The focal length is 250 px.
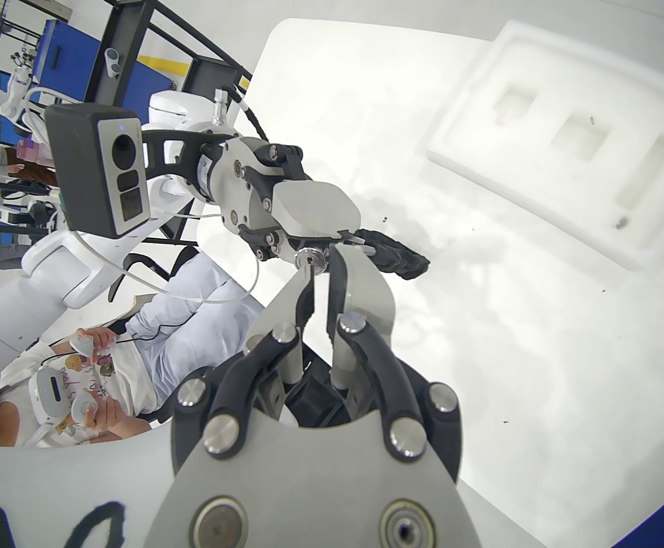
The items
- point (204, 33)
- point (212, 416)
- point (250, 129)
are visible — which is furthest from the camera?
point (204, 33)

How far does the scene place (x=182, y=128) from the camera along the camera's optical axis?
8.89 inches

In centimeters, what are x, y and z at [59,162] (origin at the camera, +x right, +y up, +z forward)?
(-13.7, 5.3, 12.0)

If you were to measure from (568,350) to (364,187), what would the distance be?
386 mm

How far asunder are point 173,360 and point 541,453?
3.024 ft

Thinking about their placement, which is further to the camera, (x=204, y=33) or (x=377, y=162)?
(x=204, y=33)

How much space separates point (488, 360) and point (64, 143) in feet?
1.59

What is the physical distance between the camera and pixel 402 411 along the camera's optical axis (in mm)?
62

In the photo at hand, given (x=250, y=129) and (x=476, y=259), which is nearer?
(x=476, y=259)

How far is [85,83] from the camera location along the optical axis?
4.275 ft

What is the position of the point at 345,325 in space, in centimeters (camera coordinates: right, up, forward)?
(0.8, -2.0, 8.1)

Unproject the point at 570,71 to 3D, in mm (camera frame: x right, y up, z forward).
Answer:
(314, 243, 269)

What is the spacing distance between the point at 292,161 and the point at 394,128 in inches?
13.39

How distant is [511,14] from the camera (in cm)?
80.0

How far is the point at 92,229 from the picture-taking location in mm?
139

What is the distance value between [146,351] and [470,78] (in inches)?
42.29

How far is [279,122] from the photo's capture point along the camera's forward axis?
1.790 feet

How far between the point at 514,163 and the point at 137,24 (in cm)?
99.3

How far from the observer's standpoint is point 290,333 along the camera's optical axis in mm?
87

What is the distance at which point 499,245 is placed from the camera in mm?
344

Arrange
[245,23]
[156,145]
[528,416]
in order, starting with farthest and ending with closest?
[245,23] > [528,416] > [156,145]

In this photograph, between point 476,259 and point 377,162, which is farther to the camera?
point 377,162

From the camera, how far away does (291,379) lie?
8.8cm
